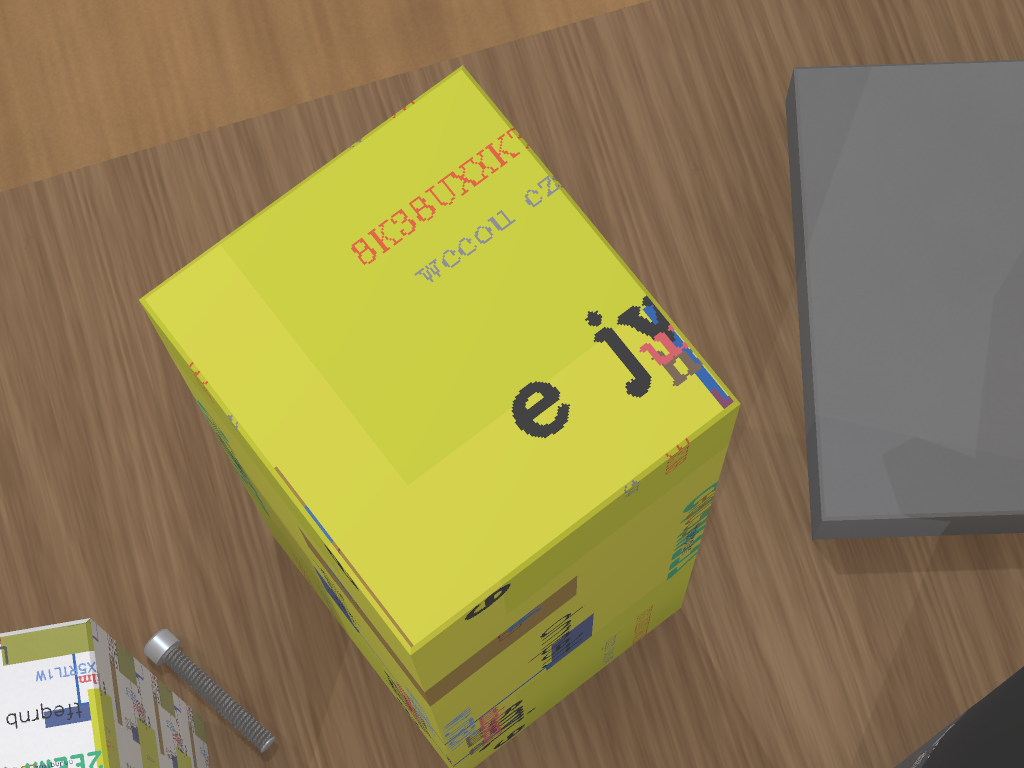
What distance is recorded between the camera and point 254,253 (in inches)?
16.06

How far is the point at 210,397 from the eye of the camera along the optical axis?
412 millimetres

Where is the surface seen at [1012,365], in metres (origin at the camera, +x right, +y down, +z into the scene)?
(0.116, -0.004, 0.581)

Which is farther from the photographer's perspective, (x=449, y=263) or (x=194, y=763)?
(x=194, y=763)

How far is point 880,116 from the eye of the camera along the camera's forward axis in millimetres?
597

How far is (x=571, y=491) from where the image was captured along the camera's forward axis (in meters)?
0.397

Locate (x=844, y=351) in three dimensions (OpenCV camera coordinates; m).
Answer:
(0.077, -0.008, 0.583)

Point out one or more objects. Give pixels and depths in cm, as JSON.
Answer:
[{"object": "box", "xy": [456, 415], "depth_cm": 40.0}]

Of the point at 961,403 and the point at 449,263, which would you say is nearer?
the point at 449,263

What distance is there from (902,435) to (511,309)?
0.196m

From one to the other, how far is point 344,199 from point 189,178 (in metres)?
0.220

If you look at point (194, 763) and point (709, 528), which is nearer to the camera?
point (194, 763)

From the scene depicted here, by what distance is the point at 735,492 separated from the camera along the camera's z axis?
0.600 m

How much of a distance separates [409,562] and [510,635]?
56mm

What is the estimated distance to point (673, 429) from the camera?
399mm

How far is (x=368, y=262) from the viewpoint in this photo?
407 millimetres

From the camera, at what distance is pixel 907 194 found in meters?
0.592

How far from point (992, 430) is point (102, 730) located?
0.769ft
